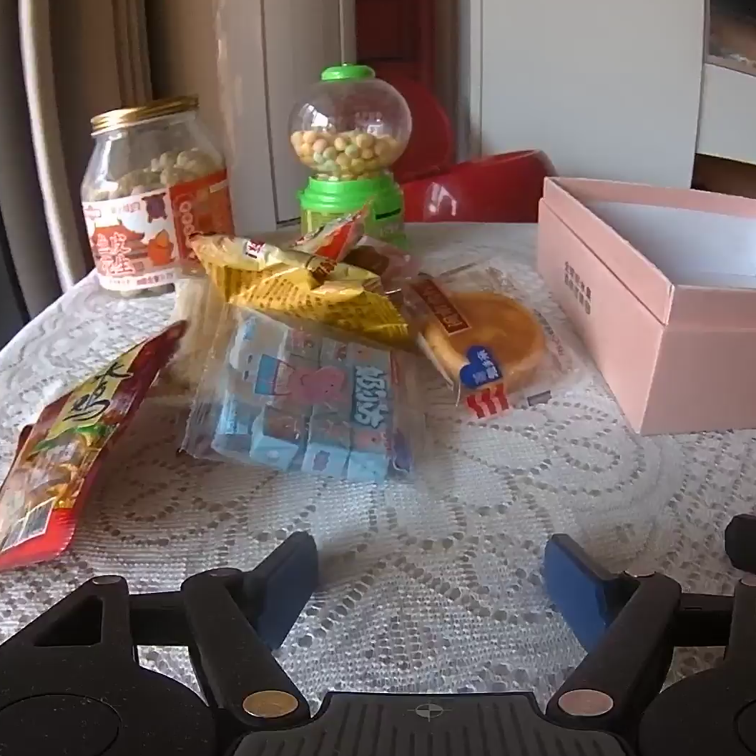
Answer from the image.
In a mirror-image copy of this photo, is the green candy dispenser seen at (352, 123) to the left or right of the red packet seen at (30, 520)?

Left

If someone meant to list the red packet seen at (30, 520) and the green candy dispenser seen at (352, 123) from right to left but mistakenly went left to right, which would they name first, the green candy dispenser seen at (352, 123) or the red packet seen at (30, 520)?

The red packet

Does the green candy dispenser seen at (352, 123) miss out on being the less distant of it and the yellow packet seen at (256, 275) from the lens?

Yes

A curtain is raised over the photo from its bottom edge. Which of the red packet seen at (30, 520) or the yellow packet seen at (256, 275) gets covered first?

The red packet

